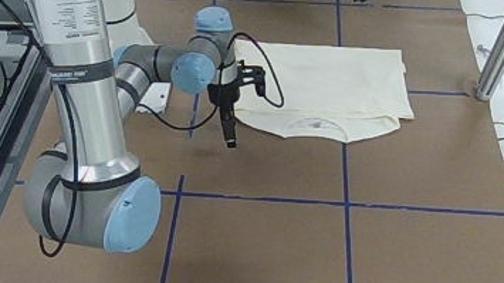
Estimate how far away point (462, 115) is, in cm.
140.7
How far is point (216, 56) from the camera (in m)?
1.048
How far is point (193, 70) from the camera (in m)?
1.001
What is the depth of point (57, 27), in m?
0.659
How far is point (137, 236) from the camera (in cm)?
77.9
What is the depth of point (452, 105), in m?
1.437
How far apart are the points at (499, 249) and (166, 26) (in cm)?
114.0
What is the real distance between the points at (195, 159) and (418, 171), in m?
0.555
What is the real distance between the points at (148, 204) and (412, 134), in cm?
84.0
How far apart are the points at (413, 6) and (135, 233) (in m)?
1.351
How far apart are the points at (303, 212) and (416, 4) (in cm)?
92.4
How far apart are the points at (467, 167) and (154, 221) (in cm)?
85.5
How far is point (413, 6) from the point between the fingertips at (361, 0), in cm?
33.8
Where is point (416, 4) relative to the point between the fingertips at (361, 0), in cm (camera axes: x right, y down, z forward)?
23.2, -8.6, 24.7
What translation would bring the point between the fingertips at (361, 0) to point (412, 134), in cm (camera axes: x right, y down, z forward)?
11.5, 38.2, -8.4
